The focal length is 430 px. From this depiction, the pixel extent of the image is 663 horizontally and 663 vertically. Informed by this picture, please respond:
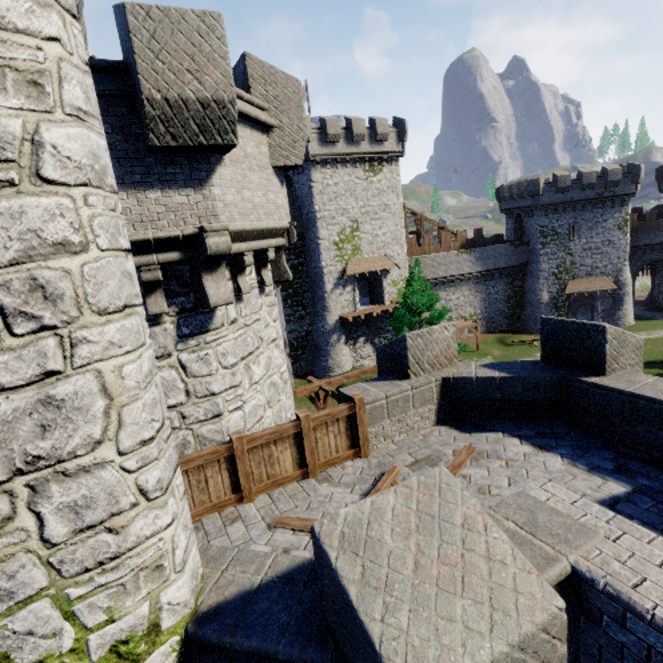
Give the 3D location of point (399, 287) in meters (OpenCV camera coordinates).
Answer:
(6.92, -4.51, 43.41)

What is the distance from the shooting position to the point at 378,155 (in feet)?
130

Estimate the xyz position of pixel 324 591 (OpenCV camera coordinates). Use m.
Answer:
(-0.05, 2.02, 3.32)

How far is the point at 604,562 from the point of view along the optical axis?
3.85m

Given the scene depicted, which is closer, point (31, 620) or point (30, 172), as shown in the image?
point (30, 172)

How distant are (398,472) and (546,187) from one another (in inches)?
1840

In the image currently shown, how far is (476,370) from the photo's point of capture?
352 inches

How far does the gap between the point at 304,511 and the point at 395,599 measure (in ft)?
13.3

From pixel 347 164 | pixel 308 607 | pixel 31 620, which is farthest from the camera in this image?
pixel 347 164

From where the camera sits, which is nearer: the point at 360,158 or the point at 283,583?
the point at 283,583

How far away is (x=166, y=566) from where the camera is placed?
3585 mm

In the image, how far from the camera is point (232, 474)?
23.1ft

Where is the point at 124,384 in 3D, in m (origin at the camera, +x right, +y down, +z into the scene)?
(-1.56, 0.40, 3.24)

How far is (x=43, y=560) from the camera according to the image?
304 cm

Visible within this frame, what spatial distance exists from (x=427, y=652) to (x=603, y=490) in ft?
16.6

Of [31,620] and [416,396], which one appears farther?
[416,396]

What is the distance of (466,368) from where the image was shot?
9089mm

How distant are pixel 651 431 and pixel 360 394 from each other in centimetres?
479

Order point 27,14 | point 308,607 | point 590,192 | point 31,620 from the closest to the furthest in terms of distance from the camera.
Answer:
point 27,14, point 31,620, point 308,607, point 590,192

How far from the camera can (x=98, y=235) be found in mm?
3039

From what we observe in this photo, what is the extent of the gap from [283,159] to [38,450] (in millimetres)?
8109

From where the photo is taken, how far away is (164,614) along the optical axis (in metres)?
3.60

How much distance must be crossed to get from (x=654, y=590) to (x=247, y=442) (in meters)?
5.36
